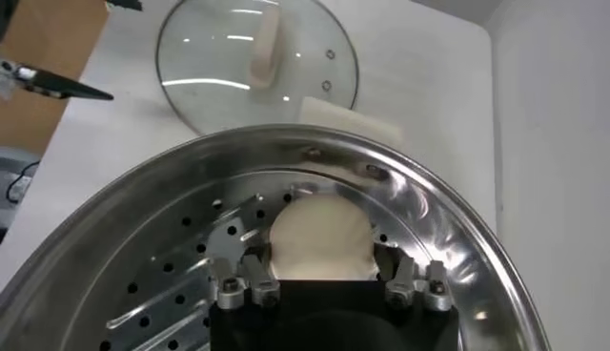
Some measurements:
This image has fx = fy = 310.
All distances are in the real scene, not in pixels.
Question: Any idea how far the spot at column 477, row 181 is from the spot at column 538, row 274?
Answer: Approx. 14.4 centimeters

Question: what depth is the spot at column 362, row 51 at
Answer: Approx. 48.3 centimeters

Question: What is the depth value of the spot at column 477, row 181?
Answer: Approx. 46.4 centimeters

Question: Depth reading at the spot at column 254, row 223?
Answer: Approx. 24.0 centimeters

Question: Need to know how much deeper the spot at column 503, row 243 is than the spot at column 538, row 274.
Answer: Approx. 6.1 centimeters

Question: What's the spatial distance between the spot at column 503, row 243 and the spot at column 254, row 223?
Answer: Approx. 38.1 centimeters

